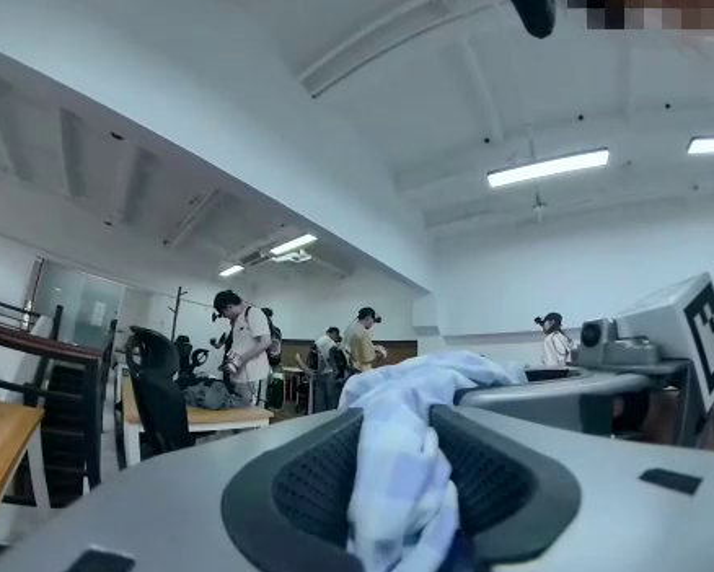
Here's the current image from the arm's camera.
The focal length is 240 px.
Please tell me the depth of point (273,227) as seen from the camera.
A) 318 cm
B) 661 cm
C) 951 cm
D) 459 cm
D
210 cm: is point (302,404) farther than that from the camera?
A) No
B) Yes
B
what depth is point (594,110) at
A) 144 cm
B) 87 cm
A
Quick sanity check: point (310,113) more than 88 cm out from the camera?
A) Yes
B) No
A
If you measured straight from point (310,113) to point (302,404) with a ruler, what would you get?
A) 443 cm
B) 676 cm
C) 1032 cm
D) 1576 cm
A
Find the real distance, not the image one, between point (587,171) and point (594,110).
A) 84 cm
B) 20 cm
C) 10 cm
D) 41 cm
A
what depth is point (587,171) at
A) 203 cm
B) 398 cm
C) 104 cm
A
